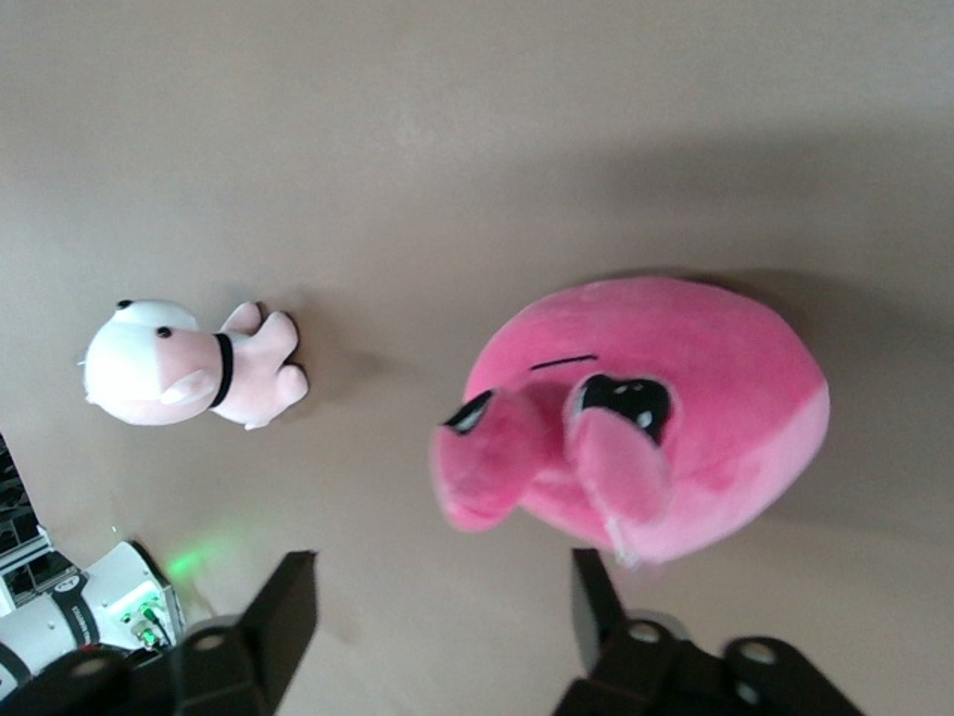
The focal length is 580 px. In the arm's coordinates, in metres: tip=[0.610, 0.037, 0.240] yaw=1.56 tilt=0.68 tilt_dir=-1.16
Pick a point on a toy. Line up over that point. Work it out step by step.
Toy: at (656, 419)
Going straight down, the gripper lands at: (569, 454)
Offset right in the image ≈ 0.026 m
Offset up in the image ≈ 0.013 m
Image right, in the arm's axes = (cos(yaw), sin(yaw)) = (cos(1.56), sin(1.56)) = (0.011, 1.000)
Image up, in the arm's axes = (-sin(yaw), cos(yaw)) = (-1.000, 0.011)
Move = offset right × image right + offset up × image up = 0.026 × (0.011, 1.000) + 0.013 × (-1.000, 0.011) = (-0.013, 0.026) m
Goal = tip + move = (0.610, 0.037) + (-0.013, 0.026) = (0.597, 0.063) m
Length of the move = √((-0.013)² + 0.026²) = 0.029 m
Already lined up (within 0.02 m)? 0.029 ≥ 0.02, so no
